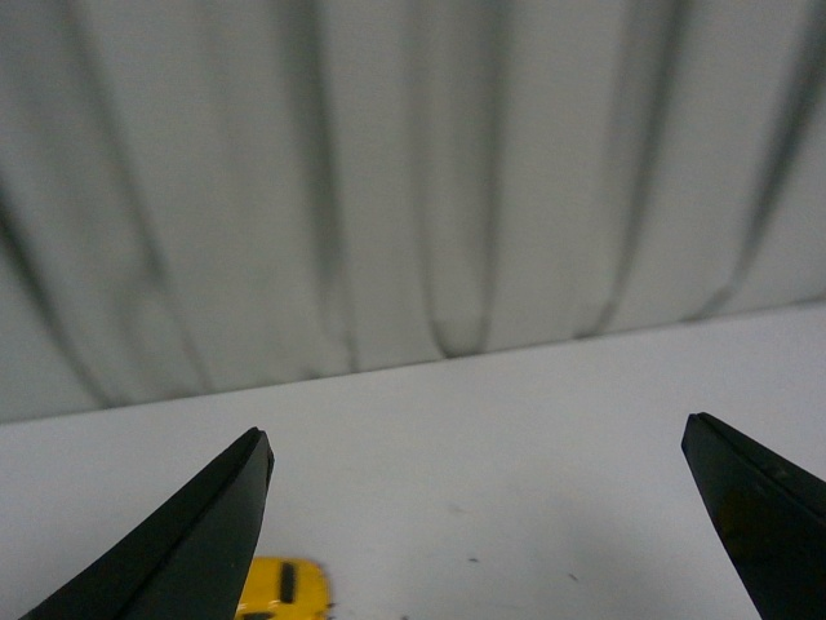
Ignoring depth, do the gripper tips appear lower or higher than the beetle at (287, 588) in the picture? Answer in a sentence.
The gripper tips are higher in the picture.

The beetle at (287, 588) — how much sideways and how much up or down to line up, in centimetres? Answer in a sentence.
8.9 cm left and 24.6 cm down should do it.

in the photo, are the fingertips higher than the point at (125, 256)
No.

